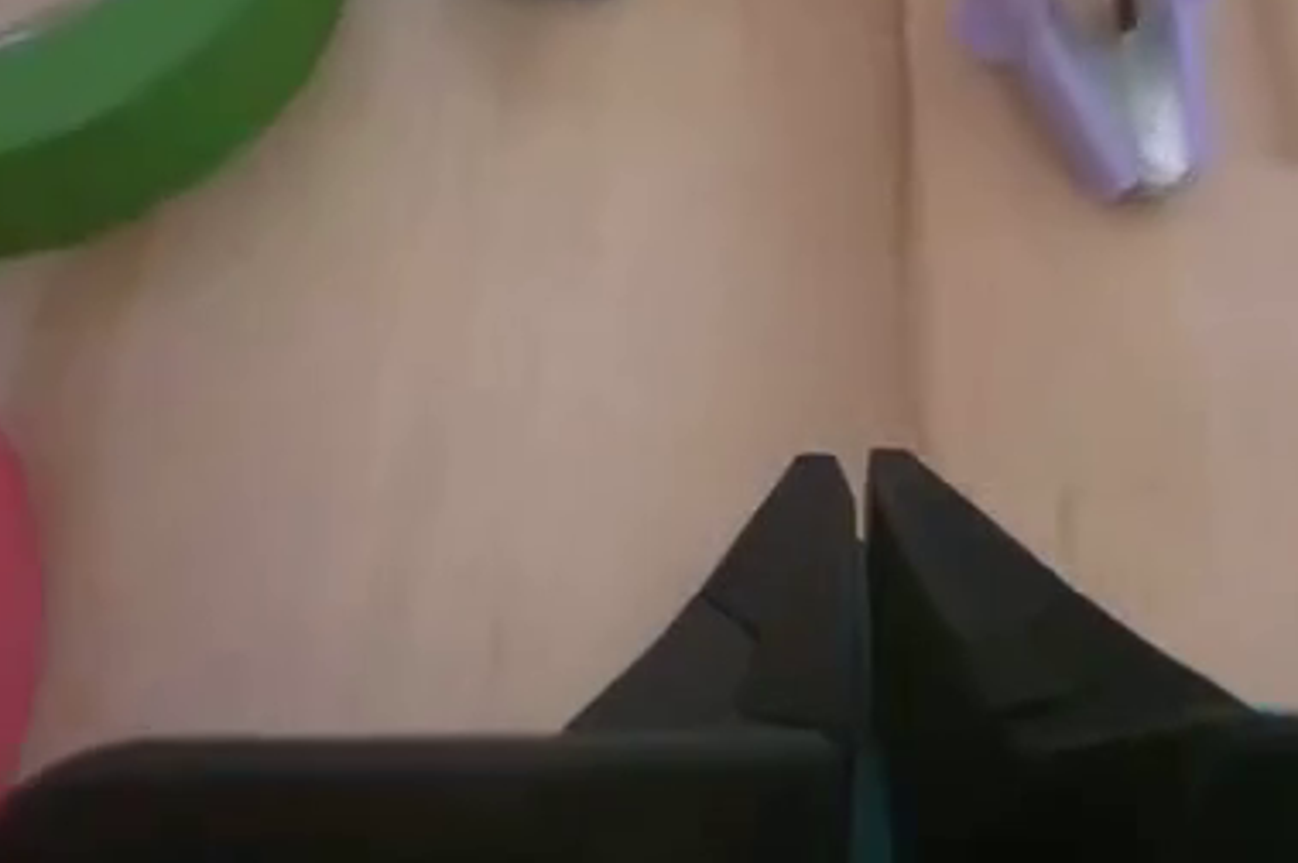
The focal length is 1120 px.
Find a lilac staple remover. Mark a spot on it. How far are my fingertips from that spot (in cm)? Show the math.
Where the fingertips would meet: at (851, 501), depth ~ 10.9 cm
Lilac staple remover: at (1114, 77), depth ~ 19.3 cm
Ahead = object depth - fingertip depth = 19.3 - 10.9 = 8.4 cm
Right of the fingertips ~ 5.4 cm
Down from the fingertips ~ -5.9 cm
Distance = sqrt(ahead**2 + right**2 + down**2) = sqrt(8.4**2 + 5.4**2 + (-5.9)**2) = 11.6 cm
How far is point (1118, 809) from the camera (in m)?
0.05
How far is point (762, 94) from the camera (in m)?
0.20
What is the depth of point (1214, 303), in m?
0.19
